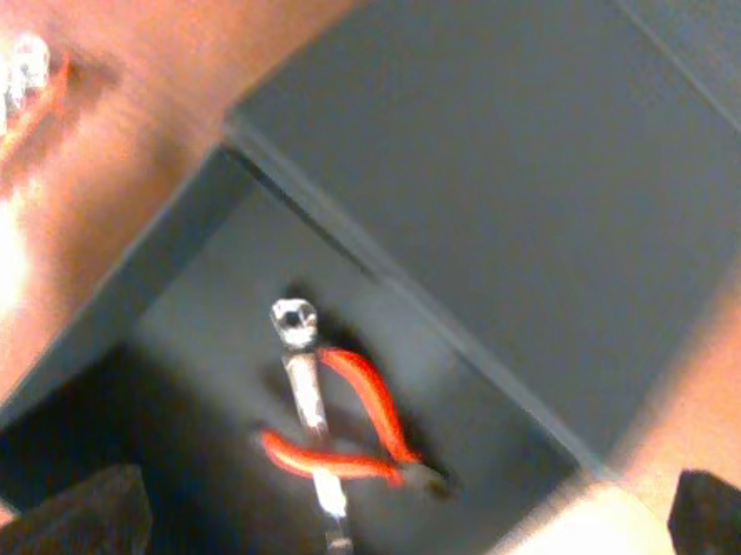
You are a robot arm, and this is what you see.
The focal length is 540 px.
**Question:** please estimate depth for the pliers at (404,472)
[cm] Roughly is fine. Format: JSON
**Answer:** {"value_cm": 30}

